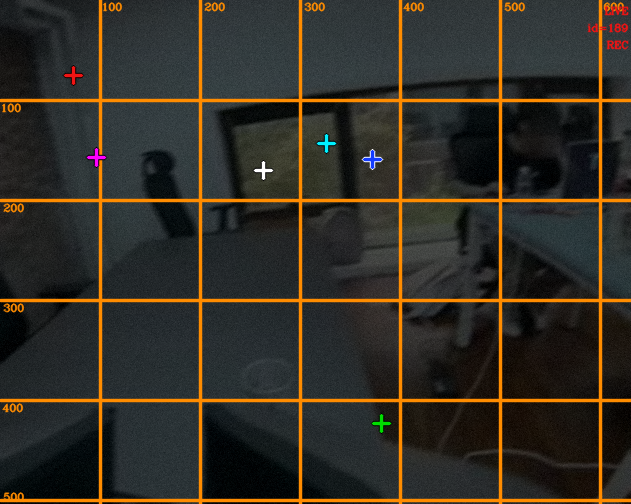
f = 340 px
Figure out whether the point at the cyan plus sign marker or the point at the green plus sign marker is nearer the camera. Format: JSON {"value": "point at the green plus sign marker"}
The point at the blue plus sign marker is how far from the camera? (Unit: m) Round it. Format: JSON {"value_m": 2.7}
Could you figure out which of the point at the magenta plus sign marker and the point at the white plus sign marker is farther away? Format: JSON {"value": "point at the white plus sign marker"}
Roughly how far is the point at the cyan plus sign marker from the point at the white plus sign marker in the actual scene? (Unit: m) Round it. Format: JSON {"value_m": 0.5}
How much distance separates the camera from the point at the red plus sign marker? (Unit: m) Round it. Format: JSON {"value_m": 1.8}
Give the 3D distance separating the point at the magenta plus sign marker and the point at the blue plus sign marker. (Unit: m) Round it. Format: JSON {"value_m": 2.0}
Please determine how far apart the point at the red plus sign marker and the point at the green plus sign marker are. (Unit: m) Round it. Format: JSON {"value_m": 2.7}
